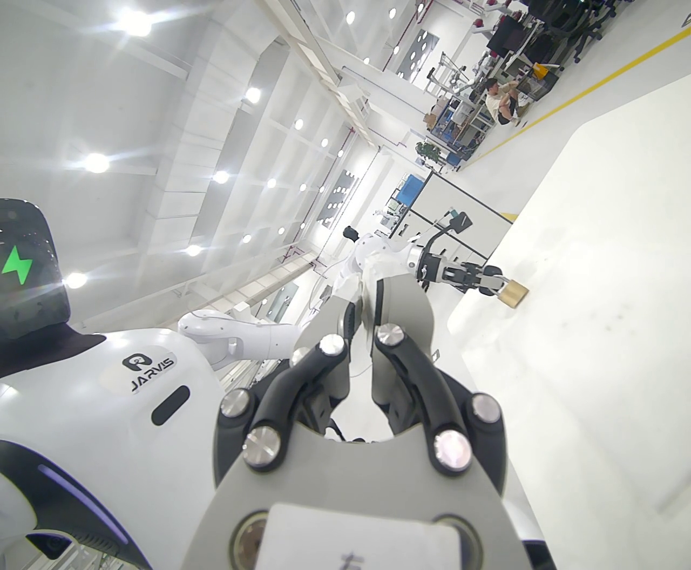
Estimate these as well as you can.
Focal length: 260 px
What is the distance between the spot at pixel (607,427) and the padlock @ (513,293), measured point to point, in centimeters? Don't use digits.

Twenty-seven centimetres.

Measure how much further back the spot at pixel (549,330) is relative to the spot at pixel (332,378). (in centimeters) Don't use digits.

Twenty-seven centimetres.

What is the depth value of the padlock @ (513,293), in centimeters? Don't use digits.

Forty-six centimetres.

